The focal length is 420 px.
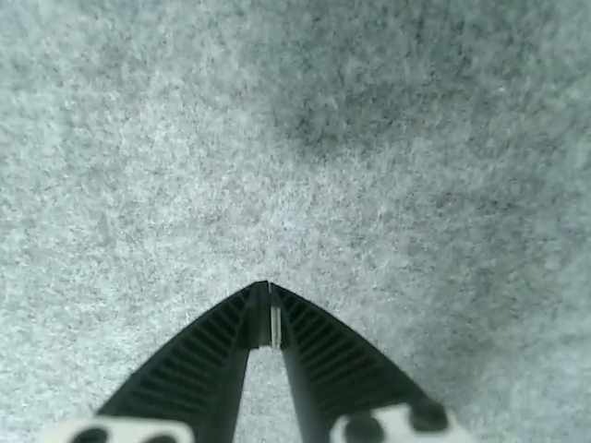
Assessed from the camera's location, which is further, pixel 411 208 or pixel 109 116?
pixel 411 208

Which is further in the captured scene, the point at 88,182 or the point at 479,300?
the point at 479,300

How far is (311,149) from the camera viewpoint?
0.152 metres

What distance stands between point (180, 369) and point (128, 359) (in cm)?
12.7

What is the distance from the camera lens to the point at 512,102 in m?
0.147

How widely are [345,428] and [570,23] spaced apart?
144 millimetres

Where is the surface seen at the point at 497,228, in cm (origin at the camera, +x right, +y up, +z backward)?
(8.5, -0.2, -17.5)

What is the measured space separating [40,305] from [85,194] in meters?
0.062

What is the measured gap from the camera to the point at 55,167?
0.151 m

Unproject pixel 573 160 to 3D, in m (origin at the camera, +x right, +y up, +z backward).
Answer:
(0.108, 0.024, -0.160)

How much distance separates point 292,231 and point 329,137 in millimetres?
42

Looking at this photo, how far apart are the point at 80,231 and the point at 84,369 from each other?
0.080m

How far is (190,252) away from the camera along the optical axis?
0.172 metres

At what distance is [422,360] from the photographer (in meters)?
0.211

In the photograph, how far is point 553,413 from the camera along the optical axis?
0.239 m

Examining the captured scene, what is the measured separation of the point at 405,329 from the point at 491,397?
2.95 inches

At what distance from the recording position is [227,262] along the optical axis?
176 millimetres

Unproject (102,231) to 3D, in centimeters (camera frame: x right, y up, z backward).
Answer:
(-7.5, -0.3, -16.5)

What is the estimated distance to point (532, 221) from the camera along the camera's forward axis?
0.174 meters

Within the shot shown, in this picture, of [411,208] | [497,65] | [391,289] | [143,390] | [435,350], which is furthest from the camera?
[435,350]

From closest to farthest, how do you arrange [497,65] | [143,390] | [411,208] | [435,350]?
1. [143,390]
2. [497,65]
3. [411,208]
4. [435,350]

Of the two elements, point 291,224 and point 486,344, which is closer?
point 291,224

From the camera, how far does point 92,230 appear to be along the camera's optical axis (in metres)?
0.165
